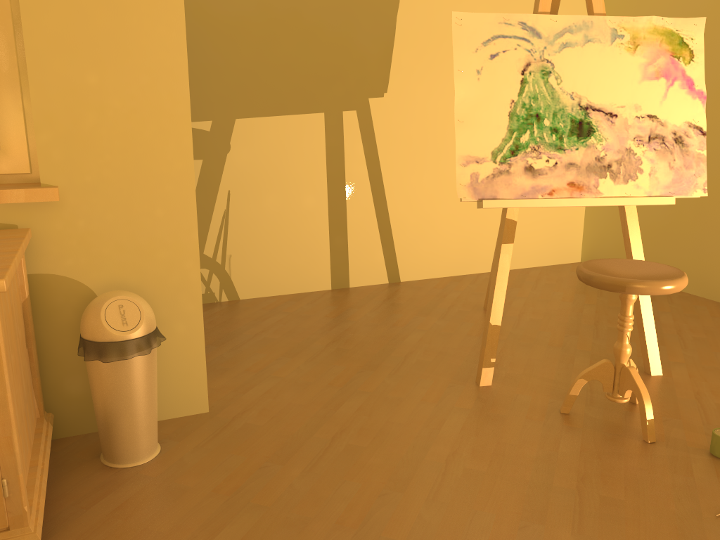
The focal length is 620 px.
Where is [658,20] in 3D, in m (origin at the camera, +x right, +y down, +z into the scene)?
(1.19, -1.00, 2.49)

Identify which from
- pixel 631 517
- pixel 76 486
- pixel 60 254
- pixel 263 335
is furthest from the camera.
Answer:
pixel 263 335

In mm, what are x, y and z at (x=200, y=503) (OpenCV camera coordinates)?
(-446, 650, 1739)

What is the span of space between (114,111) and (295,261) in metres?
1.93

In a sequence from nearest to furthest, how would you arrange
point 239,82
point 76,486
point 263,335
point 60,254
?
point 76,486 → point 60,254 → point 263,335 → point 239,82

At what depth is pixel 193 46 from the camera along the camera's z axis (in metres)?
3.29

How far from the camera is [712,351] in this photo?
287 centimetres

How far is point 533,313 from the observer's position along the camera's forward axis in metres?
3.43

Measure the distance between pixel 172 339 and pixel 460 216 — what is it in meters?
2.48

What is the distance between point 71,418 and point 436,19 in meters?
3.01

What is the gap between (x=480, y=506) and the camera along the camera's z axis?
173 centimetres

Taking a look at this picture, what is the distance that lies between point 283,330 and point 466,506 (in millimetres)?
1618

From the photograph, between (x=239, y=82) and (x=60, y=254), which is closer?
(x=60, y=254)

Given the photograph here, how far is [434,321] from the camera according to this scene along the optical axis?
3.30 metres

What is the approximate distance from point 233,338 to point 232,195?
0.91 metres

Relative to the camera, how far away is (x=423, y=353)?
2853 mm

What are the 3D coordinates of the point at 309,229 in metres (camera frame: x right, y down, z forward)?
(-0.30, -0.24, 3.77)

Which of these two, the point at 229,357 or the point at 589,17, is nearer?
the point at 589,17

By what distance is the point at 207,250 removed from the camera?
355cm

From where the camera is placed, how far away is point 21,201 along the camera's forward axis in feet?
6.06

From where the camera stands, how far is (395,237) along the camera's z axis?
401 cm

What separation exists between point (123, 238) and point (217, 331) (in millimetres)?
1184

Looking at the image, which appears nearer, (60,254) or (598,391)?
(60,254)
